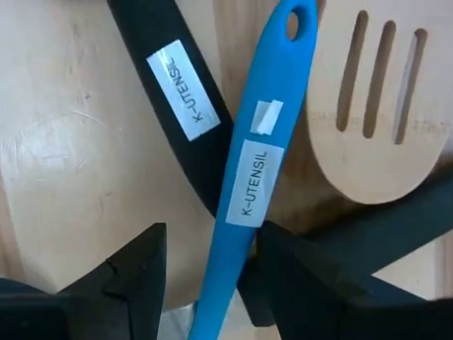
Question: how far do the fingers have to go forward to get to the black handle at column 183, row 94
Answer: 0.7 cm

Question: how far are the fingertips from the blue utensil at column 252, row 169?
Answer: 2.9 cm

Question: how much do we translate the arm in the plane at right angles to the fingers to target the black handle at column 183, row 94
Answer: left by 1.1 cm, then up by 4.7 cm

